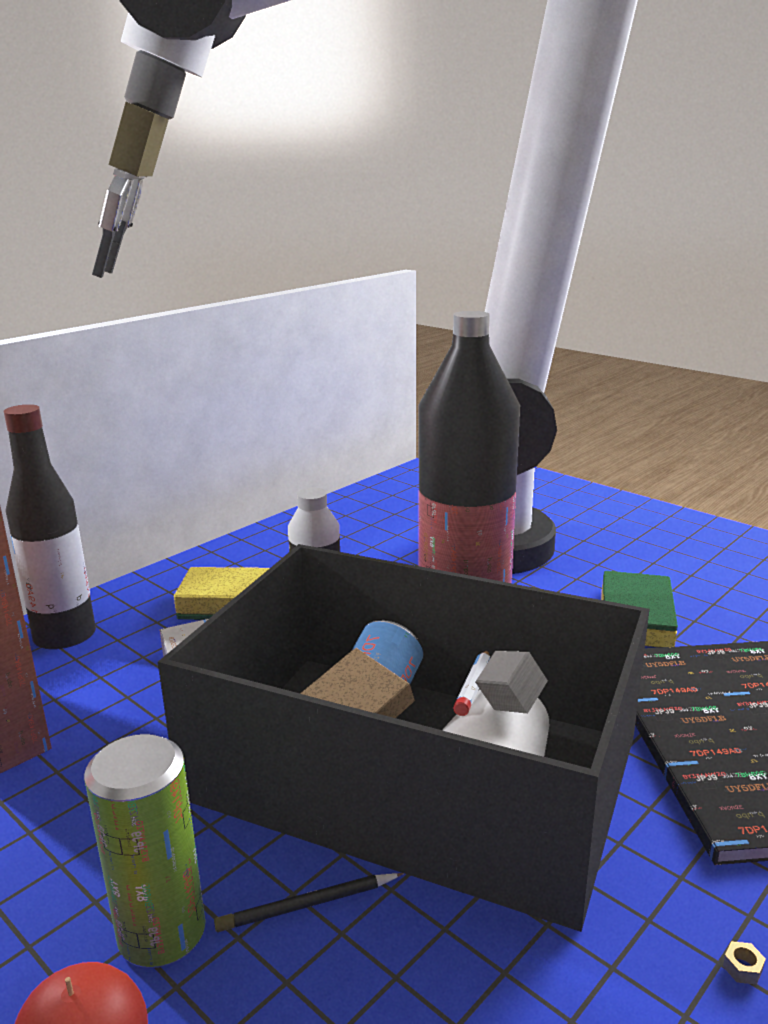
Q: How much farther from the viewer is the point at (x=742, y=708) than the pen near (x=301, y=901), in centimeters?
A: 16.5 centimetres
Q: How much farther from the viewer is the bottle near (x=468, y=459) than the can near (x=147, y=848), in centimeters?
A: 25.3 centimetres
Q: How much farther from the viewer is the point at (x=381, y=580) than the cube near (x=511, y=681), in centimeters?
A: 16.3 centimetres
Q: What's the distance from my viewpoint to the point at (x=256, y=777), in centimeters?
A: 59.3 centimetres
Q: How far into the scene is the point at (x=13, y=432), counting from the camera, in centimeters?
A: 75.5 centimetres
